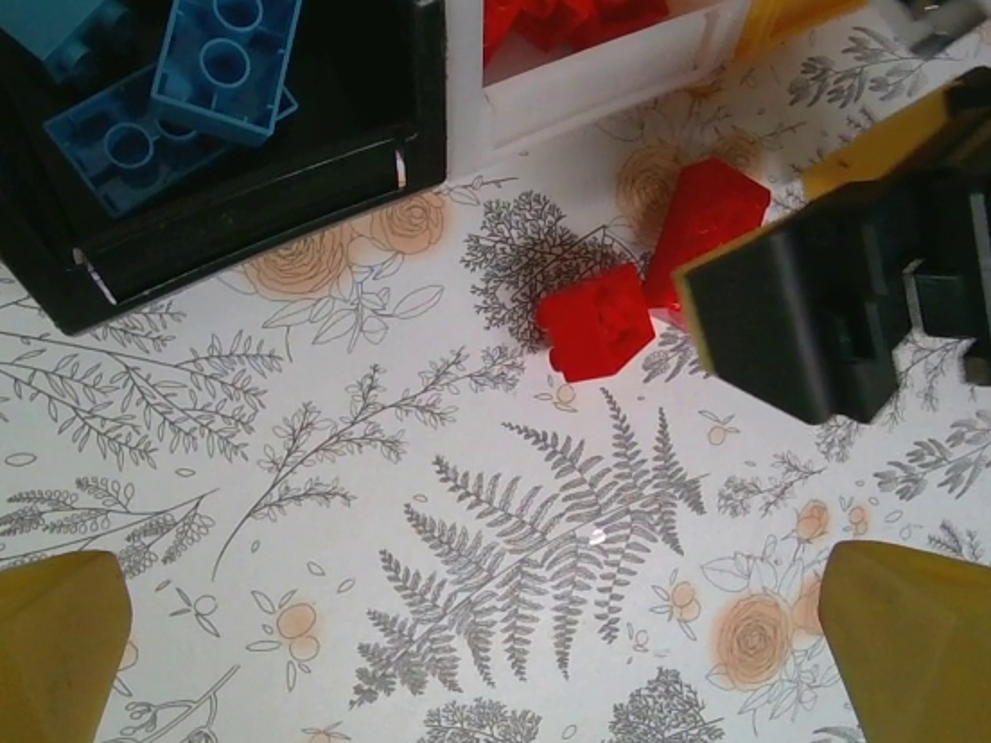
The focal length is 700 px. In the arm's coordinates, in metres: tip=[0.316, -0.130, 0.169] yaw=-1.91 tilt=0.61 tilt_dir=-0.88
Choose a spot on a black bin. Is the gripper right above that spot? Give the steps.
Black bin: pixel (239, 223)
Going straight down, the gripper lands at: (319, 450)
Offset right in the picture ≈ -0.027 m
Offset up in the picture ≈ 0.069 m
Picture right, in the arm's axes = (cos(yaw), sin(yaw)) = (cos(-1.91), sin(-1.91)) = (-0.333, -0.943)
Picture up, in the arm's axes = (-sin(yaw), cos(yaw)) = (0.943, -0.333)
Move = offset right × picture right + offset up × picture up = -0.027 × (-0.333, -0.943) + 0.069 × (0.943, -0.333) = (0.074, 0.002) m
Goal = tip + move = (0.316, -0.130) + (0.074, 0.002) = (0.390, -0.128) m
Length of the move = √(0.074² + 0.002²) = 0.074 m
Lined up (within 0.02 m)? 0.074 ≥ 0.02, so no
